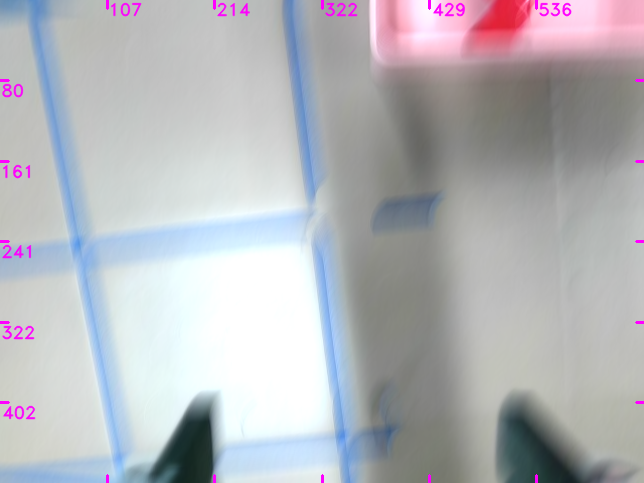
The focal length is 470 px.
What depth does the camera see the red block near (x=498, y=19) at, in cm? It's 40.2 cm away.
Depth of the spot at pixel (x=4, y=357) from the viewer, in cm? 48.6 cm.
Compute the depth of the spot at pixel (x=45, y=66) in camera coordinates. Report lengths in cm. Looks like 44.6 cm.
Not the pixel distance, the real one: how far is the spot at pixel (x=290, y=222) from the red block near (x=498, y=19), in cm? Around 26.0 cm.
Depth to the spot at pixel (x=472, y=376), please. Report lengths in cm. The depth is 48.1 cm.
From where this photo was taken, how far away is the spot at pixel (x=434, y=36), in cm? Approximately 43.4 cm.
